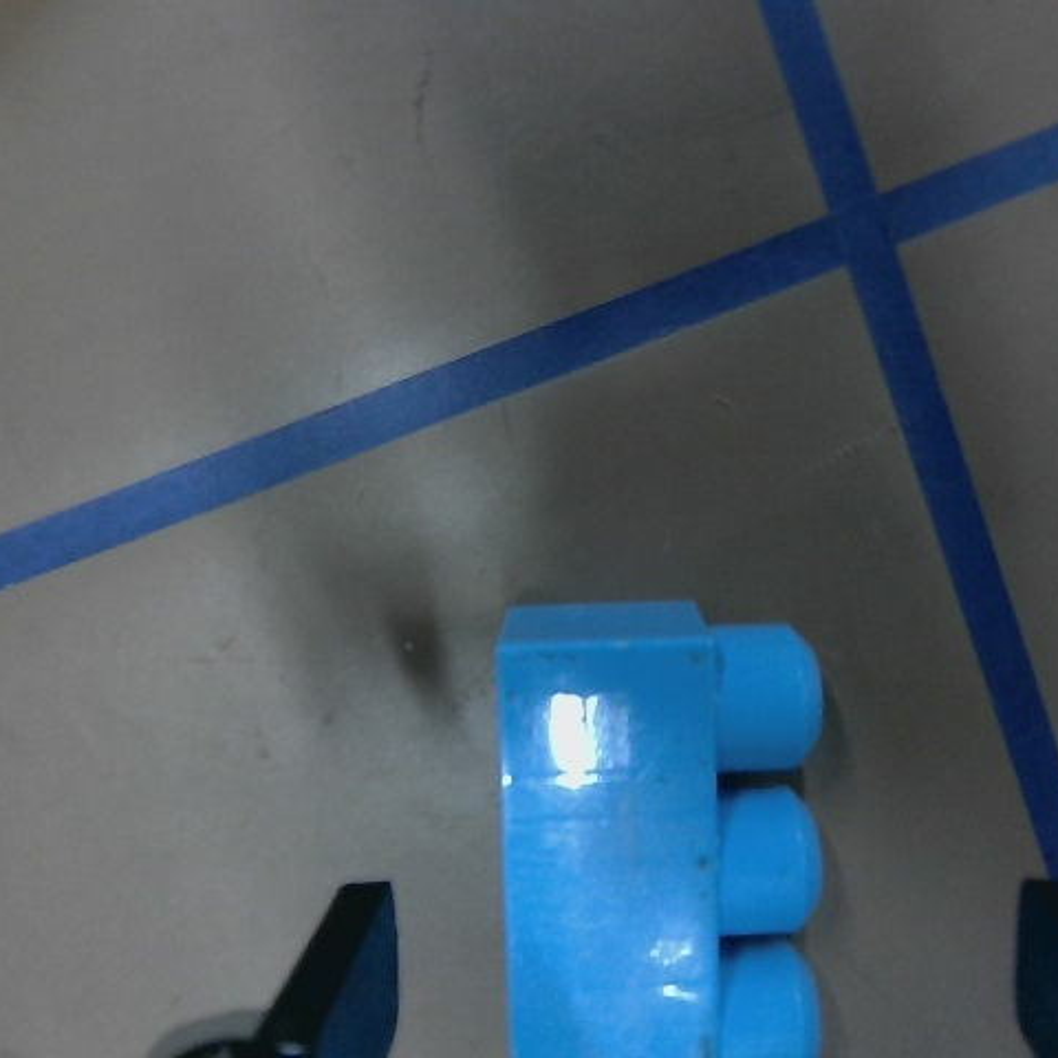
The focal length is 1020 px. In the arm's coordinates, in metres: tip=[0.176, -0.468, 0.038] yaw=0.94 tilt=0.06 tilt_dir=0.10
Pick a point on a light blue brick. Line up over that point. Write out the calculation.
Light blue brick: pixel (609, 860)
Where the gripper would land: (703, 855)
Gap right in the image ≈ -0.016 m
Gap up in the image ≈ 0.000 m
Image right, in the arm's axes = (cos(yaw), sin(yaw)) = (cos(0.94), sin(0.94)) = (0.590, 0.808)
Image up, in the arm's axes = (-sin(yaw), cos(yaw)) = (-0.808, 0.590)
Move = gap right * image right + gap up * image up = -0.016 * (0.590, 0.808) + 0.000 * (-0.808, 0.590) = (-0.009, -0.013) m
Target = tip + move = (0.176, -0.468) + (-0.009, -0.013) = (0.167, -0.481) m
Length of the move = sqrt((-0.009)^2 + (-0.013)^2) = 0.016 m
Lined up before moving (within 0.02 m)? 0.016 < 0.02, so yes
